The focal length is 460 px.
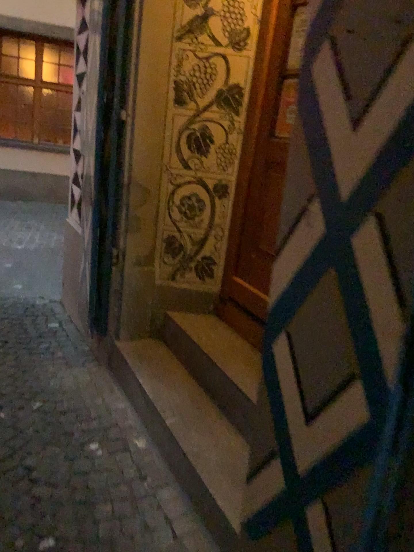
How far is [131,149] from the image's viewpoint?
2447 millimetres

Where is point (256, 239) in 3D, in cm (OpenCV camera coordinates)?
(26, -16, 238)

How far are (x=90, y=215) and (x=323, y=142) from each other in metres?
1.95

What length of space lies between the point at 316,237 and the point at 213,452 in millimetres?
1198

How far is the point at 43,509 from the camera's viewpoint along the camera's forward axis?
1.70 m

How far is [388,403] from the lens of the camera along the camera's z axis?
0.83 meters

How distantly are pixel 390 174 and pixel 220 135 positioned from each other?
5.90 ft

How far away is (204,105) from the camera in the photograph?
242cm

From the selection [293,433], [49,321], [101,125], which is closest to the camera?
[293,433]

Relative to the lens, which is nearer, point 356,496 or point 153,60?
point 356,496

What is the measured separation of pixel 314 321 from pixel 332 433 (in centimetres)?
23

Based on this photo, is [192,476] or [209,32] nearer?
[192,476]

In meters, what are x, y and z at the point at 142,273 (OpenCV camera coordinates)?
(-0.38, 0.02, 2.70)

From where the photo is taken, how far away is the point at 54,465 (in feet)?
6.33

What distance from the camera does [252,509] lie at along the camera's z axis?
1464 mm

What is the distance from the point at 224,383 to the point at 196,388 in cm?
22

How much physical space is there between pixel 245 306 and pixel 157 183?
2.73 feet

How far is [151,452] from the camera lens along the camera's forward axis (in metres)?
2.02

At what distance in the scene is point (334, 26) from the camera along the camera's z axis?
849 millimetres

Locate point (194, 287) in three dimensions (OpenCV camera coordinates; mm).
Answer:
(-71, 99, 2686)

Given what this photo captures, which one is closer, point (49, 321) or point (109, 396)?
point (109, 396)

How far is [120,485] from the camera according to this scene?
1846mm

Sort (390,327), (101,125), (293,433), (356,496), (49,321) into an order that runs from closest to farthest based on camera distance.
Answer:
(390,327)
(356,496)
(293,433)
(101,125)
(49,321)
